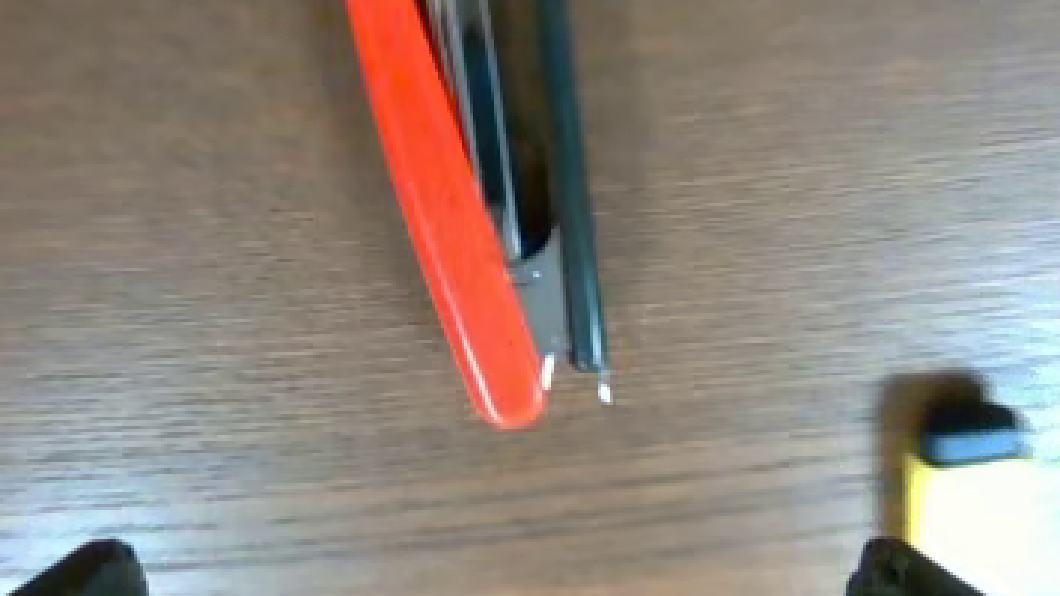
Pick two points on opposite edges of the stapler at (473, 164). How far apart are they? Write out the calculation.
Real size ≈ 3.7 cm
Edge pixels: (390, 174), (583, 151)
Size in the image = √((583 − 390)² + (174 − 151)²) = 194 px
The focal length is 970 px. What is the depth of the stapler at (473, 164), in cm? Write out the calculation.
Depth = focal length × real size ÷ size in the image = 970 × 3.7 ÷ 194 = 18.5 cm
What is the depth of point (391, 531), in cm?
23.4
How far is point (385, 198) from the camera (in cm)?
20.6
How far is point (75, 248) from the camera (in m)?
0.210
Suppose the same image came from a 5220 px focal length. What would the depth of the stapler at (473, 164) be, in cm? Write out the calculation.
Depth = focal length × real size ÷ size in the image = 5220 × 3.7 ÷ 194 = 99.6 cm
